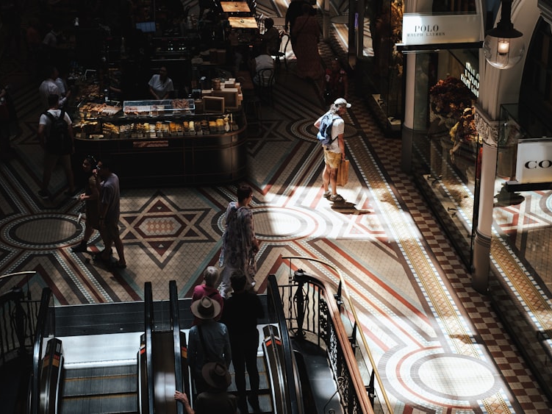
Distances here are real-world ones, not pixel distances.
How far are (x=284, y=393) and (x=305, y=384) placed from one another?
1.12 meters

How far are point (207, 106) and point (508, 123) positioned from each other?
231 inches

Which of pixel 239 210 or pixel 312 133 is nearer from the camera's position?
pixel 239 210

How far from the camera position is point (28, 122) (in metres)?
15.9

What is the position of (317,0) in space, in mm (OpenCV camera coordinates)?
(1056, -5299, 23562)

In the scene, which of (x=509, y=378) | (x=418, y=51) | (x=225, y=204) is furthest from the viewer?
(x=225, y=204)

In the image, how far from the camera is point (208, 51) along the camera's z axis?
53.9ft

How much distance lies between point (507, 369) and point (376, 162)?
5.70m

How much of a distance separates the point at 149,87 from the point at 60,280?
180 inches

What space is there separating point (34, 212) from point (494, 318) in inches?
246

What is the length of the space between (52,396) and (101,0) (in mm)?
15764

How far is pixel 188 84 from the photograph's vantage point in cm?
1554

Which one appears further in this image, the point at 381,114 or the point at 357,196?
the point at 381,114

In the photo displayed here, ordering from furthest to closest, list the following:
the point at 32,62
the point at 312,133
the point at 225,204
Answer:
1. the point at 32,62
2. the point at 312,133
3. the point at 225,204

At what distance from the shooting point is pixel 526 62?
9187mm

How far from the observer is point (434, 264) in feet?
36.4

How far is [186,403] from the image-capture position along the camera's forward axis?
22.7 ft

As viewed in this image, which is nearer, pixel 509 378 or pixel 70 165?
pixel 509 378

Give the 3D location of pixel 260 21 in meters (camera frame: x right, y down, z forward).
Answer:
(-0.36, -4.36, 21.64)

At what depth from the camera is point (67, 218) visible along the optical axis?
12260 millimetres

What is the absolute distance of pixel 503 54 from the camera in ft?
22.7

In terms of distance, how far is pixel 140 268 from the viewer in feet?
36.1

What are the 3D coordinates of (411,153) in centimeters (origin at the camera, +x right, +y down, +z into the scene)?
(201, -79, 1357)
